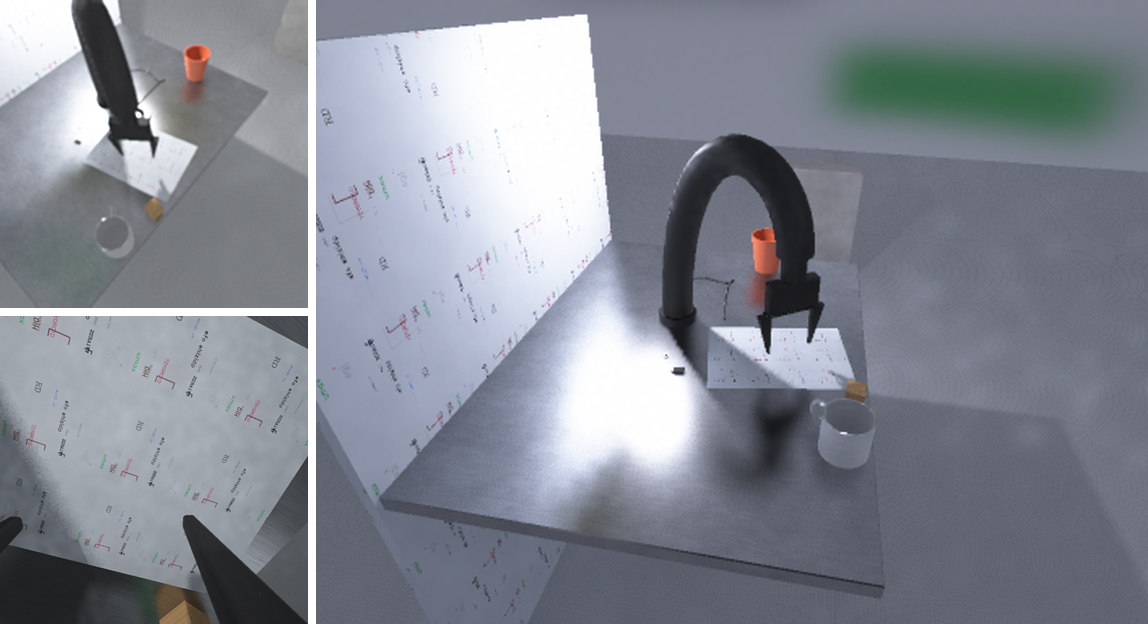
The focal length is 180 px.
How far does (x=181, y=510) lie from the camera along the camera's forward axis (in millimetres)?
152

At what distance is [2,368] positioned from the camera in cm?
10.6

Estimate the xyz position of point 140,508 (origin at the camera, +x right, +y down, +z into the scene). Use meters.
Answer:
(-0.011, 0.031, 0.147)

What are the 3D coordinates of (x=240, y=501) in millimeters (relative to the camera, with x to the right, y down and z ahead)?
(69, 26, 156)

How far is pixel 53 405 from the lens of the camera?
116mm

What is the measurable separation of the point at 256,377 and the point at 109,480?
0.123 m

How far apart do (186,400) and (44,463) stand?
0.109 m

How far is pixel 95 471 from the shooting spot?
0.437 feet

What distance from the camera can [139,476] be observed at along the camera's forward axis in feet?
0.455

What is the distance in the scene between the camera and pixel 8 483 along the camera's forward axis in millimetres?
128

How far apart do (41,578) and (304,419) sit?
0.811 feet

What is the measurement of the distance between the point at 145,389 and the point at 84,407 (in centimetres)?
4.3

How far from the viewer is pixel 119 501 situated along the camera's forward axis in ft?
0.470

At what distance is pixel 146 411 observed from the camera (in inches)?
4.92

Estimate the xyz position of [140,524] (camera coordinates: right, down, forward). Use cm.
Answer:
(-1.2, 4.5, 15.2)

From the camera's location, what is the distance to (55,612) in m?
0.171

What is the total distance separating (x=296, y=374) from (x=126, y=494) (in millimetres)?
143
